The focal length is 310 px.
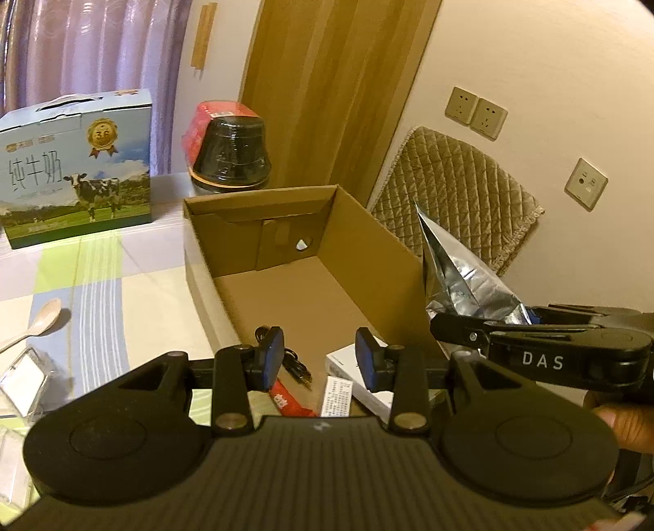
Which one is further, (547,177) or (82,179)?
(547,177)

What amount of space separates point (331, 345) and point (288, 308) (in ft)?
0.25

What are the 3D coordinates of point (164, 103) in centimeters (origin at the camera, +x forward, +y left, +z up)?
(106.2, 67.9, 67.4)

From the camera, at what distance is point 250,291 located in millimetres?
399

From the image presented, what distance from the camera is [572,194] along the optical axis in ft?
1.63

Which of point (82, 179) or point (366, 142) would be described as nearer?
point (82, 179)

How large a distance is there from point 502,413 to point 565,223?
0.70m

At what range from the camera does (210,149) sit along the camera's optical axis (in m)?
0.40

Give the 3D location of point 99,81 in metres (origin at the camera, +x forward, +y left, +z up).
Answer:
(0.825, 0.899, 0.723)

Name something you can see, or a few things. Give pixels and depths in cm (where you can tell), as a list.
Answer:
- cow (99,192): 35.5 cm
- white printed slip (337,396): 27.4 cm
- red wrapped stick packet (286,398): 27.4 cm
- red lid (200,132): 40.7 cm
- pale wooden spoon (35,323)
- clear plastic case (27,380)

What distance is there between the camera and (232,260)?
0.39 m

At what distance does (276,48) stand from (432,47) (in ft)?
1.54

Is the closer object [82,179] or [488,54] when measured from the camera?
[82,179]

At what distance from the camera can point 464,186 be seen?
670mm

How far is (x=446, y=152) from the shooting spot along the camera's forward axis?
0.69 m

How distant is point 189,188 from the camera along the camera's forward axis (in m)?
0.55

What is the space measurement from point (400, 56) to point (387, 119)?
0.656ft

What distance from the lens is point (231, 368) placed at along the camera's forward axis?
0.09 m
